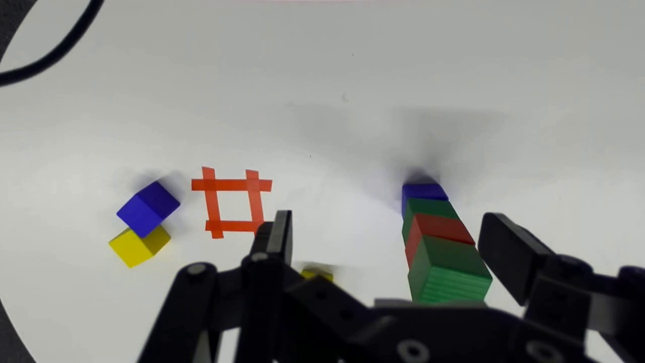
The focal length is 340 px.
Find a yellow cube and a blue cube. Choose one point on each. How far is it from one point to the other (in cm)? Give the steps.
Yellow cube: at (135, 248), depth ≈ 48.8 cm
Blue cube: at (153, 203), depth ≈ 46.9 cm
Offset across the image ≈ 7.4 cm
Depth offset = 48.8 - 46.9 = 1.9 cm
Distance = √(offset across the image² + depth offset²) = √(7.4² + 1.9²) = 7.6 cm
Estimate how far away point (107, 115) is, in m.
0.47
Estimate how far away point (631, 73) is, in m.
0.39
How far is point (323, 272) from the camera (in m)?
0.53
